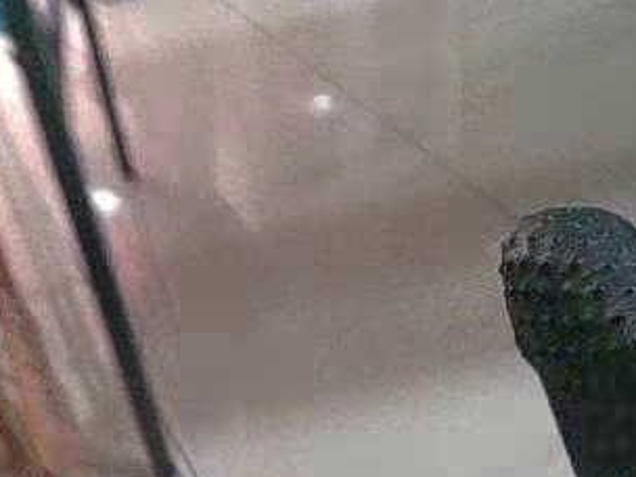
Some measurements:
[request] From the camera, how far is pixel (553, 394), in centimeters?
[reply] 9.4 centimeters
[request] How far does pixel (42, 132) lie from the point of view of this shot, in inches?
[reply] 24.0 inches
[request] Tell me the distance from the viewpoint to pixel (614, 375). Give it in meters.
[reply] 0.083 meters
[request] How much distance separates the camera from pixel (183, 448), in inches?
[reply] 36.5 inches
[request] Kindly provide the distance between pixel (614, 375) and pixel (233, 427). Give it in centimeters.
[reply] 89.0 centimeters
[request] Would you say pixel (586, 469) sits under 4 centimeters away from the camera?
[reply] No
